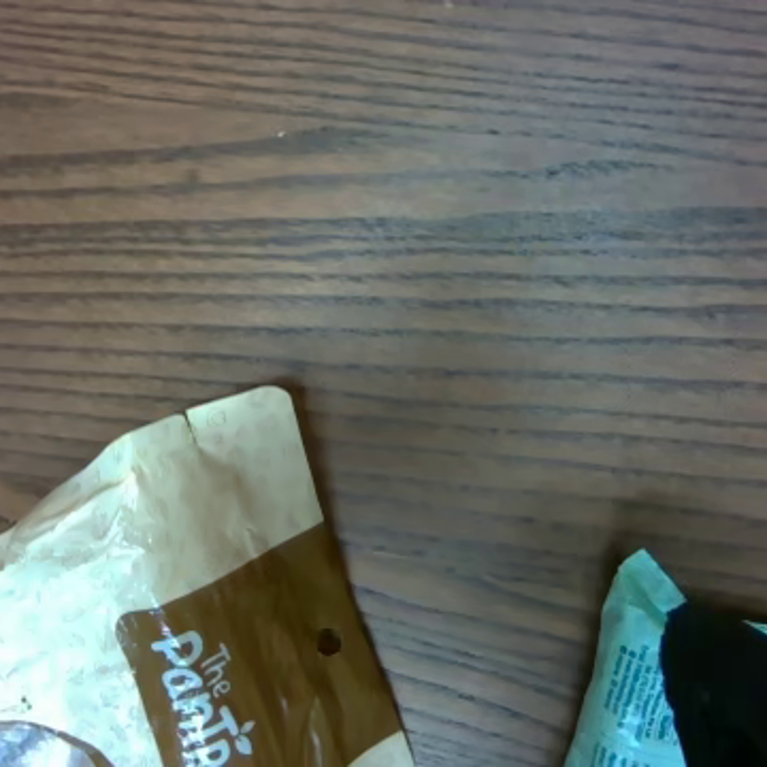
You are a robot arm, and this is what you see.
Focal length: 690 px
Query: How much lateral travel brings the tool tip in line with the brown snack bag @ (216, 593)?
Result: It's 1.2 inches to the left.
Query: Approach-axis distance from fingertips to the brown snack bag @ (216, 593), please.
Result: 2.7 inches ahead.
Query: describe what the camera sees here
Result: A brown and cream pouch lies at the lower left of a dark wood-grain surface, with a teal printed packet at the lower right partly covered by something black.
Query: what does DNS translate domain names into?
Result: IP addresses
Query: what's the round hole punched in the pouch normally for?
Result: It's normally used to hang the pouch on a store display hook.
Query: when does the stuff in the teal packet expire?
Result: Can't tell from the photo.
